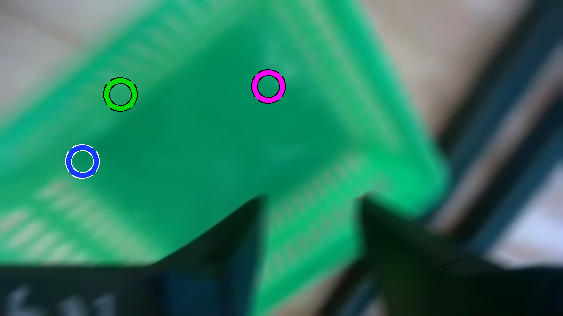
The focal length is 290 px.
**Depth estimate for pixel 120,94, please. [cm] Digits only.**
13.5

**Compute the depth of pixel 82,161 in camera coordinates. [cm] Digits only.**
14.4

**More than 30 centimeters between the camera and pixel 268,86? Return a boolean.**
false

